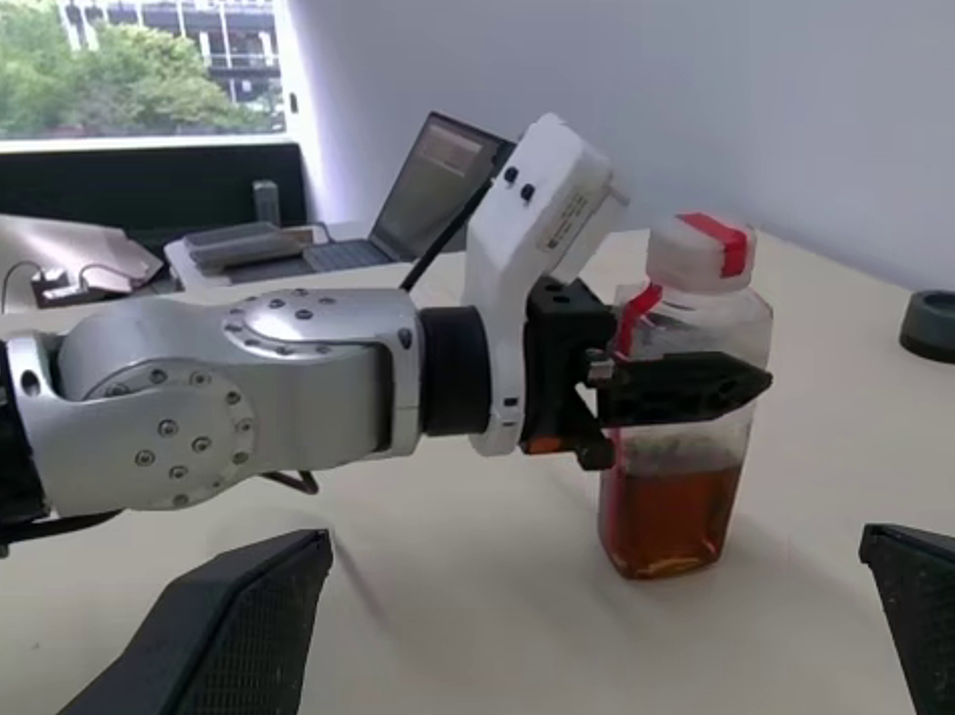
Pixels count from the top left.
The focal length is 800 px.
If the photo is revealed on screen with a downward wipe, which of the bottle at (671,487) or the white cap at (697,255) shows up first?
Answer: the white cap
If this photo were printed as a transparency, would the bottle at (671,487) appear on the right or left when viewed face-down?
Answer: left
